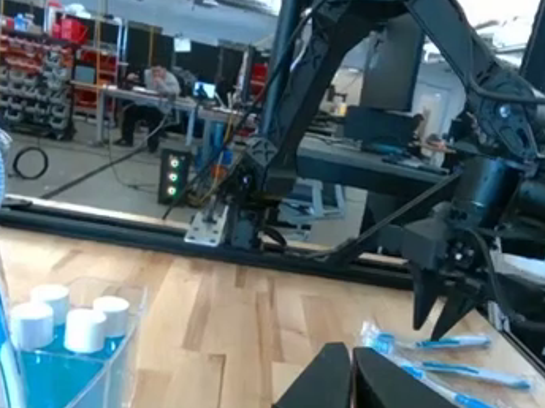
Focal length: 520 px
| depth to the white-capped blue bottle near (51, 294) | 13.0 in |
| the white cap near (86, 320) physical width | 0.9 in |
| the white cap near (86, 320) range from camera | 12.6 in |
